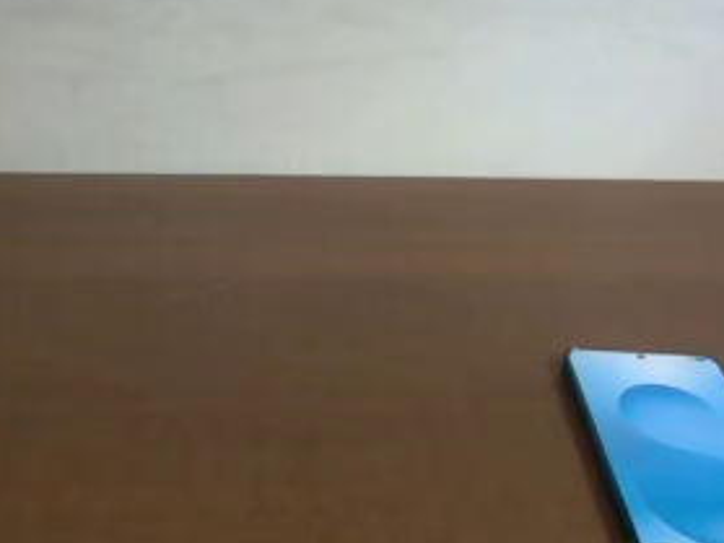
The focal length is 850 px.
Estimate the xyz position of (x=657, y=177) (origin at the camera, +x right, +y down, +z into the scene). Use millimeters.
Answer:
(222, -71, 682)

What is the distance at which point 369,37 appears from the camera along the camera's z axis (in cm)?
59.4

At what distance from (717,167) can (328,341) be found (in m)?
0.388

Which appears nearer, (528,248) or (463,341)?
(463,341)

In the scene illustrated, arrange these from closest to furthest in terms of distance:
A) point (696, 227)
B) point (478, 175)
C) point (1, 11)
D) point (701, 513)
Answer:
point (701, 513) < point (1, 11) < point (696, 227) < point (478, 175)

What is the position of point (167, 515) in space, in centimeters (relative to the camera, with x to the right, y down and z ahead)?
(-7.8, 9.7, 32.8)

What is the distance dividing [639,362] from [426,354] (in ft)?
0.342

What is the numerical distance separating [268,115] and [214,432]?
0.985 ft

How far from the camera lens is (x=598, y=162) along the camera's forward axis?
668mm

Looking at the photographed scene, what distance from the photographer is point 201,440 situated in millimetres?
369

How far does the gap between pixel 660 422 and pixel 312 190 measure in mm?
297

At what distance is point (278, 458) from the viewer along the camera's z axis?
0.364 m

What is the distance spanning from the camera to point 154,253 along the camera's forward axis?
0.513 metres

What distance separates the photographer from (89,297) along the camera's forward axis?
461 millimetres

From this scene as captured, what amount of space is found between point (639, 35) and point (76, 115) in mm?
401

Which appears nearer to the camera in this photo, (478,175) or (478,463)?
(478,463)

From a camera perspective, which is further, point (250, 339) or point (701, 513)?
point (250, 339)

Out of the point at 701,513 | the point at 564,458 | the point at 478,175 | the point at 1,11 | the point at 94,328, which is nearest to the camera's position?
the point at 701,513

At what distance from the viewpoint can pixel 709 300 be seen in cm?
52.3

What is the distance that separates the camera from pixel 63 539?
0.310 meters

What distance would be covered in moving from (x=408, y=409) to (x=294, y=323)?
0.089 meters

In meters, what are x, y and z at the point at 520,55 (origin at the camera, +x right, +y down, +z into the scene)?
(0.108, -0.152, 0.617)

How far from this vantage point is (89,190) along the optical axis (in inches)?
22.83
